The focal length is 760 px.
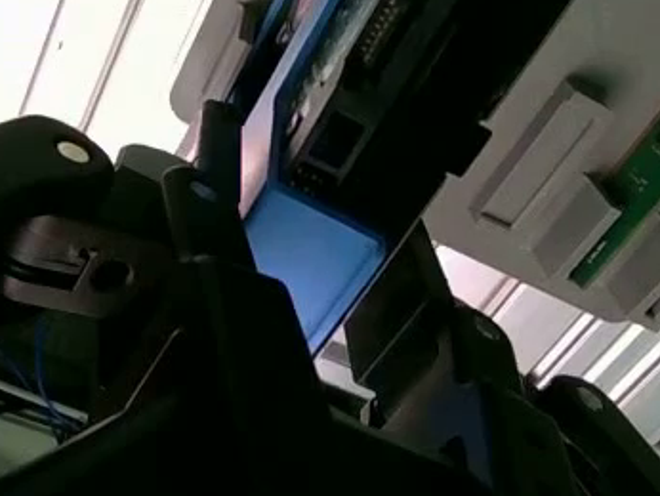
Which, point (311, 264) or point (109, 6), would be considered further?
point (109, 6)

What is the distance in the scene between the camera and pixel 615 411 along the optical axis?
0.407 ft

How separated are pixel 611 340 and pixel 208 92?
202 mm

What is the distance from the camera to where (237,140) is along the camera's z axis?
5.22 inches

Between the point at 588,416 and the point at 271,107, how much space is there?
7.2 centimetres

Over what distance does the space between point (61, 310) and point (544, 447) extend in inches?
2.55

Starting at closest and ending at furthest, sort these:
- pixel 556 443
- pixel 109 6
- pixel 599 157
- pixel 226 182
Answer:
pixel 556 443
pixel 226 182
pixel 109 6
pixel 599 157

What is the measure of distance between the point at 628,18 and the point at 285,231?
0.186 meters

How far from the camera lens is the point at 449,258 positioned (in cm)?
30.8

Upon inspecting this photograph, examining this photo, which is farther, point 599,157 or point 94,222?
point 599,157

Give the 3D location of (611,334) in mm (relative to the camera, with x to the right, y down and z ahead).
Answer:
(118, 37, 333)

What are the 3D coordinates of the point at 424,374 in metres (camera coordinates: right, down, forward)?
(0.014, 0.019, 0.118)

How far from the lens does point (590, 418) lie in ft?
0.389

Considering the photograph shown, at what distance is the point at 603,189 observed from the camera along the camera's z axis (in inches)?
10.97

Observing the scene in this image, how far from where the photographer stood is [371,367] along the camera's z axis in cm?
12.9

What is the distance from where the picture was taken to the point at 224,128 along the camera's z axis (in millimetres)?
134

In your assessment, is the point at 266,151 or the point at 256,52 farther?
the point at 256,52

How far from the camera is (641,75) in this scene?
0.266 metres

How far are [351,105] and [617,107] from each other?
0.618ft

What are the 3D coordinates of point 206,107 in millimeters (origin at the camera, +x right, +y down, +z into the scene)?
(-23, -26, 138)

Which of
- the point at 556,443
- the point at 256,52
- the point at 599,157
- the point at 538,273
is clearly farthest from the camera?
the point at 538,273

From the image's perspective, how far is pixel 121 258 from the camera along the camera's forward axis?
0.101 m

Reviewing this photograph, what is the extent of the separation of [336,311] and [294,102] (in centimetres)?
3.7
